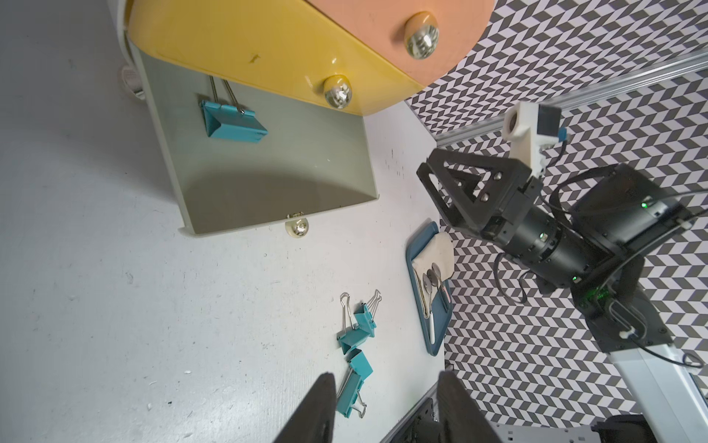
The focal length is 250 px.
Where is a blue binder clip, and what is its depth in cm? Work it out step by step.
Pixel: (232, 123)
Endpoints: (206, 132), (239, 104)
Span in pixels = √((239 − 206)² + (132 − 104)²) = 43 px
True span ≈ 4.0 cm
Depth = focal length × true span ÷ span in pixels = 250 × 4.0 ÷ 43 = 23.3 cm
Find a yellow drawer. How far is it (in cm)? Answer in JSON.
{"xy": [271, 45], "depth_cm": 14.4}
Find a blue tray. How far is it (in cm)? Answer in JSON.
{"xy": [416, 245], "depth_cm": 63.8}
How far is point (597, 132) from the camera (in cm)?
67.3
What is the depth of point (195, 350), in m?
0.22
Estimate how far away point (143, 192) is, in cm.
20.0
